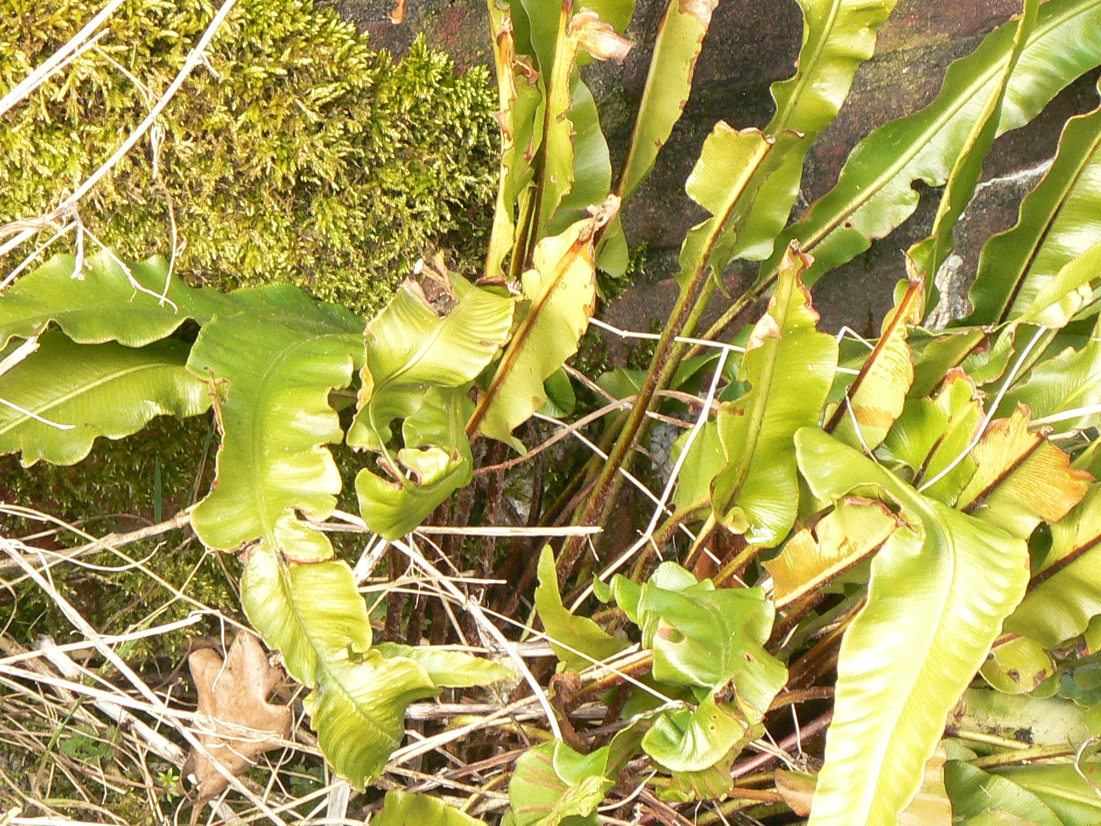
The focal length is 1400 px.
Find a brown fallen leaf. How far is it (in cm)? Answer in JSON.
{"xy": [234, 713], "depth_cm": 70.7}
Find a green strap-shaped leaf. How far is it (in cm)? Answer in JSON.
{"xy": [268, 506], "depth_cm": 57.6}
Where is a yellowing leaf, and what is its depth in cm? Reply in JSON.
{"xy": [564, 45], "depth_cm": 60.9}
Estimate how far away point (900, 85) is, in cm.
76.9
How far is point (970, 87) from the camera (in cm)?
67.7
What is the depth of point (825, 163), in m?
0.775
